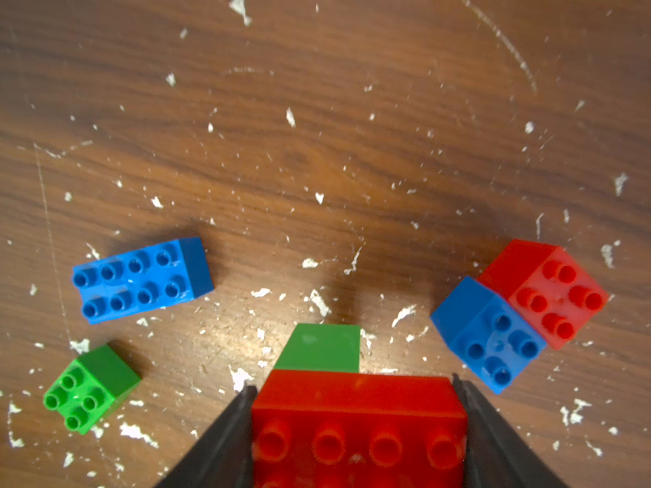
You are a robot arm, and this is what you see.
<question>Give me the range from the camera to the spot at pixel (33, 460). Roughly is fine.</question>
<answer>Estimated at 0.20m.</answer>
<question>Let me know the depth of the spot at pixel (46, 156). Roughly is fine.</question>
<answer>0.18m or so.</answer>
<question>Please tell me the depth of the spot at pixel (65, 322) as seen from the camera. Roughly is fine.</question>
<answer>I'd estimate 0.19m.</answer>
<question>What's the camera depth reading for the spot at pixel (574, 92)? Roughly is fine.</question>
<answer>Around 0.13m.</answer>
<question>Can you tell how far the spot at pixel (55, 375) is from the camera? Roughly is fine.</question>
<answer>It's 0.19m away.</answer>
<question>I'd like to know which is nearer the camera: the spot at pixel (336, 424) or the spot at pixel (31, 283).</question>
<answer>The spot at pixel (336, 424) is nearer.</answer>
